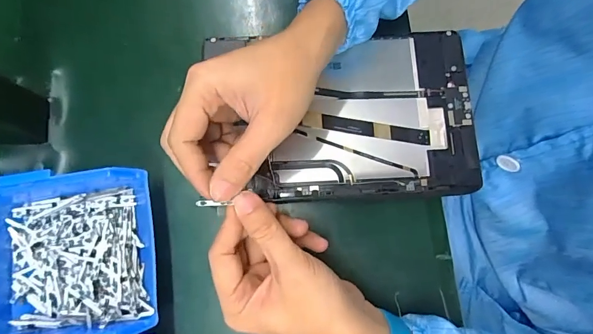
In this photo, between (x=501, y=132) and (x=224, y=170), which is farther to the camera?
(x=501, y=132)

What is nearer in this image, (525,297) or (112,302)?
(112,302)

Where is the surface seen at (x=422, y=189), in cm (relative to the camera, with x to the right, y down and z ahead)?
(10.9, 1.9, 33.0)

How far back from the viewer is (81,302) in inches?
12.91

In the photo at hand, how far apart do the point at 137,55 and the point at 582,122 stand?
0.386 meters

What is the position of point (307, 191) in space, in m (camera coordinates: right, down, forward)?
(0.010, 0.020, 0.330)

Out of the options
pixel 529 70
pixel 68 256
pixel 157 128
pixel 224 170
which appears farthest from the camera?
pixel 157 128

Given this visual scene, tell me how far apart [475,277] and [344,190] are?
22.3 cm

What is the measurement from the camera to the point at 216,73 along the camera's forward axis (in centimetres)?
24.1

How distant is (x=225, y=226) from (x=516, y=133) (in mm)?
249

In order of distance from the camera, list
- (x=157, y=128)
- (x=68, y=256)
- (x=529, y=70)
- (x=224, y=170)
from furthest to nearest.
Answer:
1. (x=157, y=128)
2. (x=68, y=256)
3. (x=529, y=70)
4. (x=224, y=170)

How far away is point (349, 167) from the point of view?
33.6 centimetres

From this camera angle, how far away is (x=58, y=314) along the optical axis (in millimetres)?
330

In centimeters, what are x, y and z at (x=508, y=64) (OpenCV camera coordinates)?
(18.9, -9.1, 32.9)

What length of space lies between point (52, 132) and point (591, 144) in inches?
17.41

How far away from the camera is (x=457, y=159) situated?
33.4 cm

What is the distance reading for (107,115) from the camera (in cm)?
37.8

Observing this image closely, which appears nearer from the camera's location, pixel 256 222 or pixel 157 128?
pixel 256 222

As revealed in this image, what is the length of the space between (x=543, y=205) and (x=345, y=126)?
18.6cm

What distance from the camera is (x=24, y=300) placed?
1.107 feet

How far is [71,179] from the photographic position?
0.978ft

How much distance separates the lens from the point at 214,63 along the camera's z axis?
0.243 metres

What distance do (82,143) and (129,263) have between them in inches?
4.94
